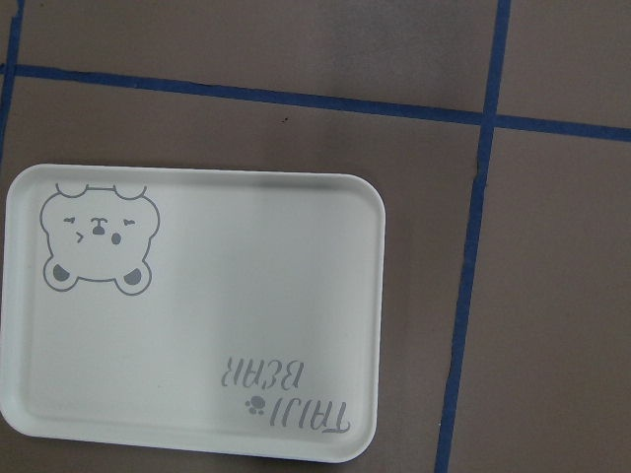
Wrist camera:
Q: Estimate how far from the lens the surface at (x=150, y=407) is. Use mm.
A: 372 mm.
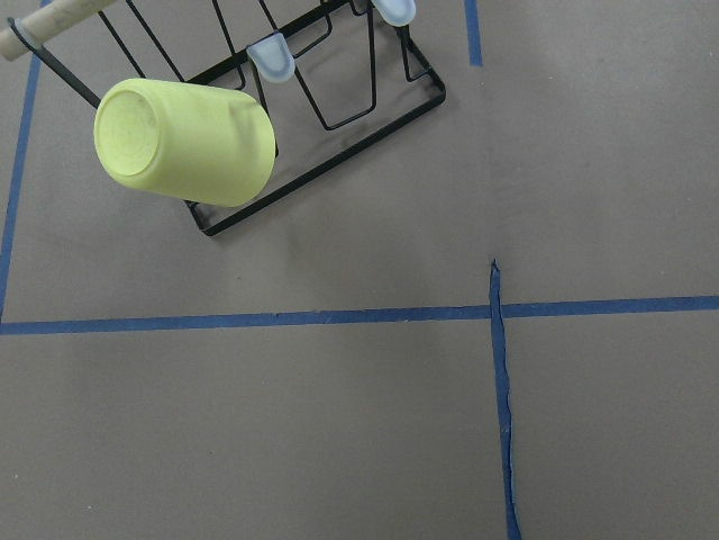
Q: Estimate how far from the lens the surface at (x=30, y=233) is. Use mm.
A: 444 mm.
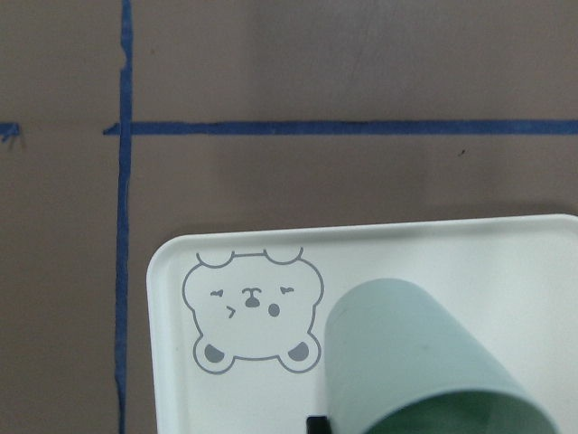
Q: Estimate how far from the lens the surface at (x=326, y=268) is. Use mm.
A: 294 mm.
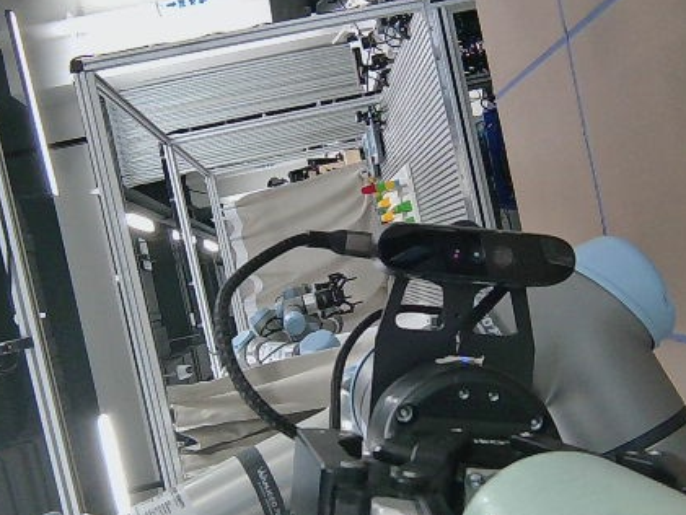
Q: Estimate how far from the lens the surface at (x=572, y=491) is. Use mm.
A: 196 mm.
